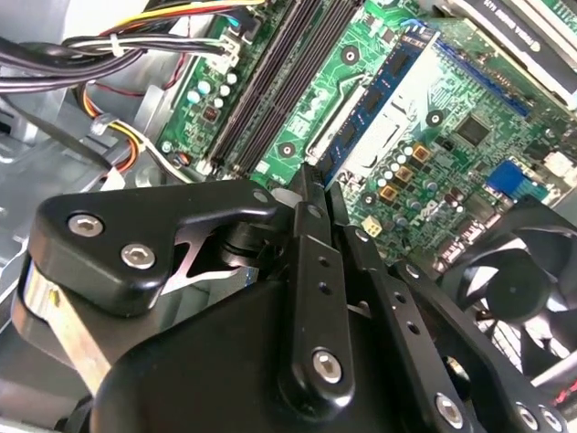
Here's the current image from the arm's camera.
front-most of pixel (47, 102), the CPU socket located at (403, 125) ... Pixel (47, 102)
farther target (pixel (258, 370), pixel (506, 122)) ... Pixel (506, 122)
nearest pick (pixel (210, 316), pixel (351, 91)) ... Pixel (210, 316)
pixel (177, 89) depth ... 24 cm
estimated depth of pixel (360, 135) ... 16 cm
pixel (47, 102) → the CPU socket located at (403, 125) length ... 22 cm
